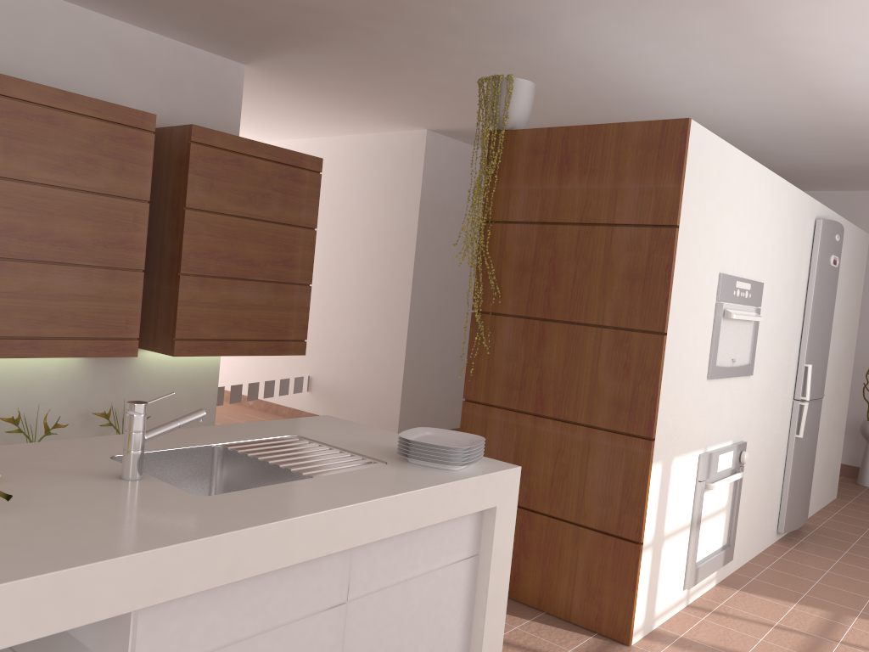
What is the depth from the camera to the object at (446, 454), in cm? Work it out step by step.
Edge pixels: (398, 453), (483, 454)
True span across the line of sight ≈ 24.1 cm
Span in pixels = √((483 − 398)² + (454 − 453)²) = 85 px
Focal length ≈ 750 px
Distance from the camera = focal length × true span ÷ span in pixels = 750 × 24.1 ÷ 85 = 212.6 cm
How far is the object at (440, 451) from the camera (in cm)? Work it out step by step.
Edge pixels: (397, 451), (483, 453)
True span across the line of sight ≈ 24.3 cm
Span in pixels = √((483 − 397)² + (453 − 451)²) = 86 px
Distance from the camera = focal length × true span ÷ span in pixels = 750 × 24.3 ÷ 86 = 211.9 cm
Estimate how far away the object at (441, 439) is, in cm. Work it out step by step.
Edge pixels: (400, 433), (484, 442)
True span across the line of sight ≈ 23.9 cm
Span in pixels = √((484 − 400)² + (442 − 433)²) = 84 px
Distance from the camera = focal length × true span ÷ span in pixels = 750 × 23.9 ÷ 84 = 213.4 cm
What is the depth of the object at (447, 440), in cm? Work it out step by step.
Edge pixels: (398, 437), (485, 440)
True span across the line of sight ≈ 24.6 cm
Span in pixels = √((485 − 398)² + (440 − 437)²) = 87 px
Distance from the camera = focal length × true span ÷ span in pixels = 750 × 24.6 ÷ 87 = 212.1 cm
